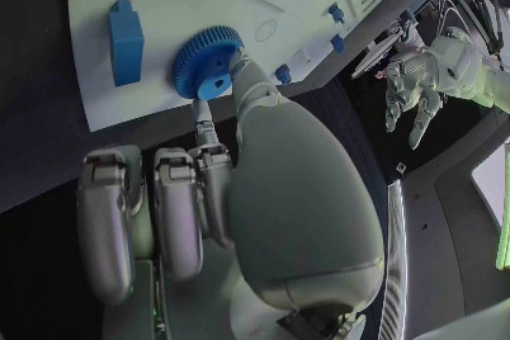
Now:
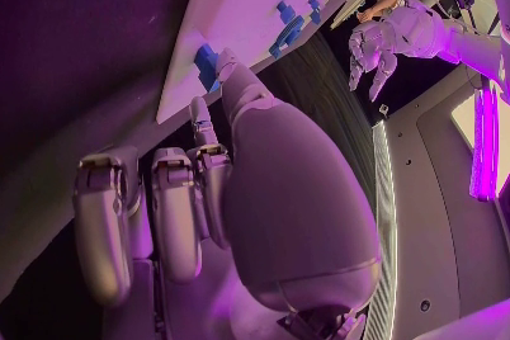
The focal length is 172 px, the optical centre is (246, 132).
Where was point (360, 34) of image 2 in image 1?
[399, 64]
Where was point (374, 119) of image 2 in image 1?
[391, 178]
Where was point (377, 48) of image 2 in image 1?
[417, 83]
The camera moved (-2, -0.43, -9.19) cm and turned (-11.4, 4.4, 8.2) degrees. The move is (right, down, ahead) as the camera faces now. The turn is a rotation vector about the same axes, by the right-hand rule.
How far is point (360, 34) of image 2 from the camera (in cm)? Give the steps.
Match in image 1: (399, 64)
Lens distortion: too large to triangulate
Depth by eye ≈ 31.0 cm
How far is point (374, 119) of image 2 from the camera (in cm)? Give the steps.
Match in image 1: (391, 178)
Lens distortion: too large to triangulate
Depth by eye ≈ 262.4 cm
